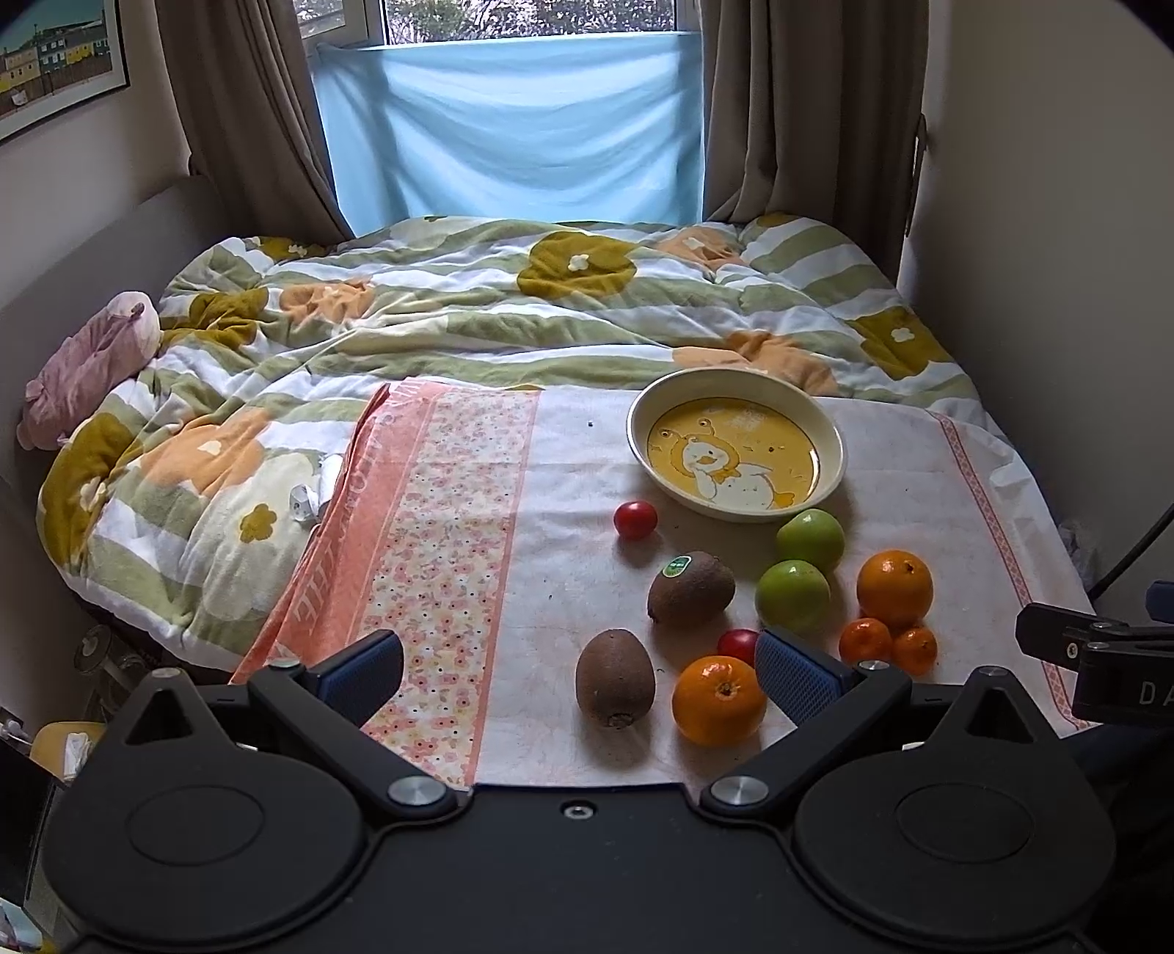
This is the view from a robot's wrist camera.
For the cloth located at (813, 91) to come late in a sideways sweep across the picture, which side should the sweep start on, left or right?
left
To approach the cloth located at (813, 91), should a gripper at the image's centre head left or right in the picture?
right
